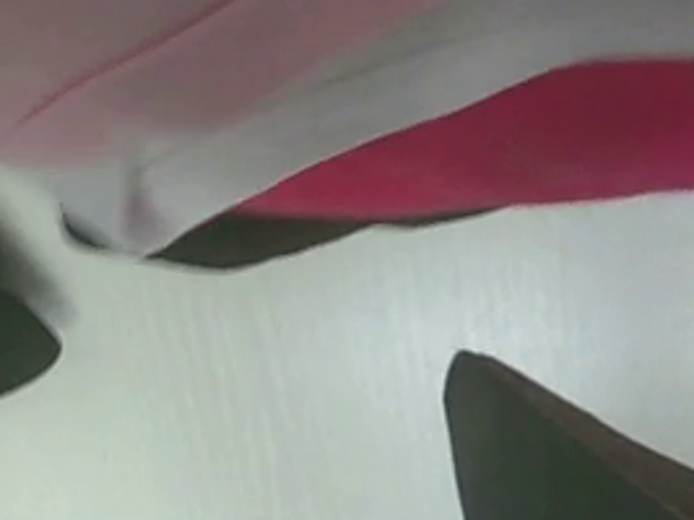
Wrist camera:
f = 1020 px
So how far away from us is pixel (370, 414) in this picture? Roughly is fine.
31 centimetres, roughly.
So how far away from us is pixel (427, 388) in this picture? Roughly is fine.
30 centimetres, roughly.
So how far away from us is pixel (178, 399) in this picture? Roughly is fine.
32 centimetres, roughly.
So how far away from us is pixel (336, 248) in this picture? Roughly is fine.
28 centimetres, roughly.
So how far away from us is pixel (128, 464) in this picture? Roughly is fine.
34 centimetres, roughly.
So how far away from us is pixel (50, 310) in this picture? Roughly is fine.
31 centimetres, roughly.
